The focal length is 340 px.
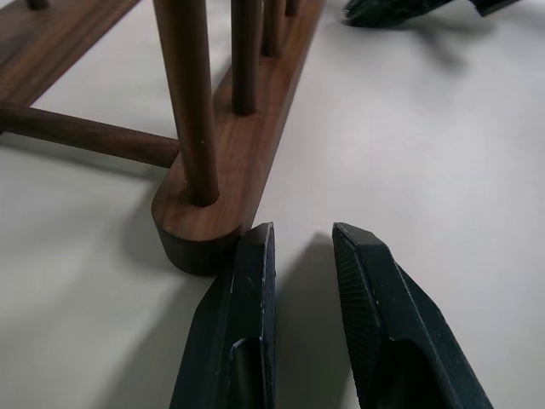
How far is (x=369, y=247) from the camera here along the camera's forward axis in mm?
77

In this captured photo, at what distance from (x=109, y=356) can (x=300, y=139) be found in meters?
0.10

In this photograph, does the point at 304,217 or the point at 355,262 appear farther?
the point at 304,217

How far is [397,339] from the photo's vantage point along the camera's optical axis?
5.8 centimetres

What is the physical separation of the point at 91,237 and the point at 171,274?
2.7cm

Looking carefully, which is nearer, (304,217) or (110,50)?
(304,217)

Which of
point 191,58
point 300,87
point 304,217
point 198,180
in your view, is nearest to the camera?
point 191,58

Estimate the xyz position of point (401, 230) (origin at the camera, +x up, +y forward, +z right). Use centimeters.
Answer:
(-0.8, 11.2, 4.3)

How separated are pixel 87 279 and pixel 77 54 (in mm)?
115

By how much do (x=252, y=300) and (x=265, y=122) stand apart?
0.215 ft

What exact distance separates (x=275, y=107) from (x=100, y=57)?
9.5 centimetres

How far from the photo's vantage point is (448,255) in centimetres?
10.8

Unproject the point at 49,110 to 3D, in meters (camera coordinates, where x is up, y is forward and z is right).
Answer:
(0.037, 0.129, -0.086)

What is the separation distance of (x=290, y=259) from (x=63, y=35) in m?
0.15

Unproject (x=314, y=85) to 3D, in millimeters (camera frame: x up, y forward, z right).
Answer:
(55, 155, 20)

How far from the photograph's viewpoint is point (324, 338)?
0.291 ft

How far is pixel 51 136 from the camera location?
4.33 inches

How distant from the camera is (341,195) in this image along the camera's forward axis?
118 millimetres

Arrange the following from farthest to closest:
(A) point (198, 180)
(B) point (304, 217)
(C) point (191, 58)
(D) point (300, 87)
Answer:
(D) point (300, 87) → (B) point (304, 217) → (A) point (198, 180) → (C) point (191, 58)

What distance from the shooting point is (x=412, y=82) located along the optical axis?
16.3 centimetres

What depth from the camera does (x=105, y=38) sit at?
0.534 ft

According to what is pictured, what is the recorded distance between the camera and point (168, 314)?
0.09 metres
